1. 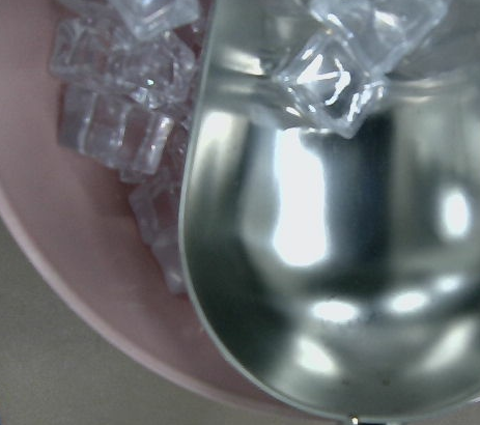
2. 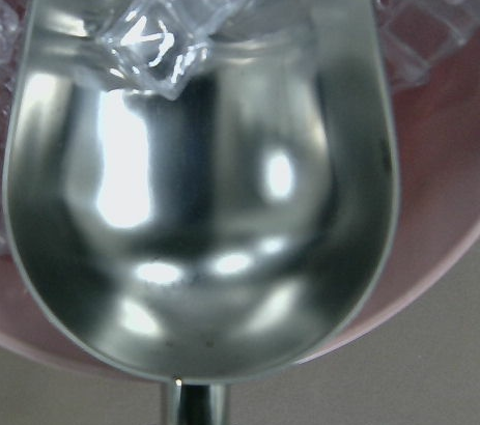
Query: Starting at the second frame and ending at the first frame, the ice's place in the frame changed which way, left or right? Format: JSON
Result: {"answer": "right"}
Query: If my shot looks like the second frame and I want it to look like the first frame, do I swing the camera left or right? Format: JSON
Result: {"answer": "left"}
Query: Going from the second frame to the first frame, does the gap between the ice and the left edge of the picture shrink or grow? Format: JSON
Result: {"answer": "grow"}
